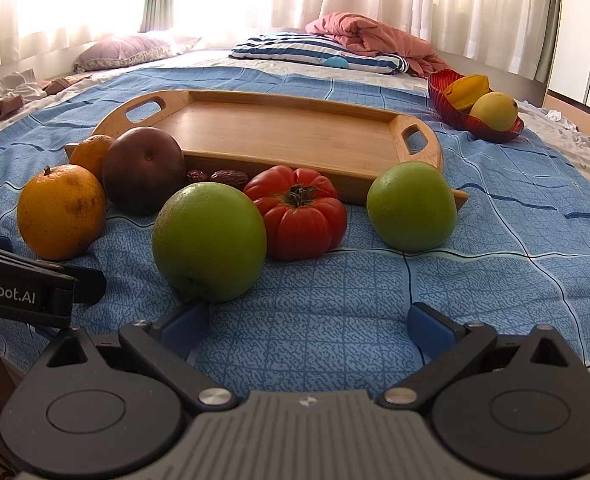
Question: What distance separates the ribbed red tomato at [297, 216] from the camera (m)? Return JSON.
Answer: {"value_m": 0.171}

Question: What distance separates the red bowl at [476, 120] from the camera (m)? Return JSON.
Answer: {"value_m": 0.462}

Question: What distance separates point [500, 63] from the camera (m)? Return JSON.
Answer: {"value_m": 1.312}

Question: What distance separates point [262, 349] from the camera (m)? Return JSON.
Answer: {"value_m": 0.134}

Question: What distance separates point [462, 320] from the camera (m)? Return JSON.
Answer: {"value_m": 0.145}

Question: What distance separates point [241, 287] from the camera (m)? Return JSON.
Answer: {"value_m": 0.147}

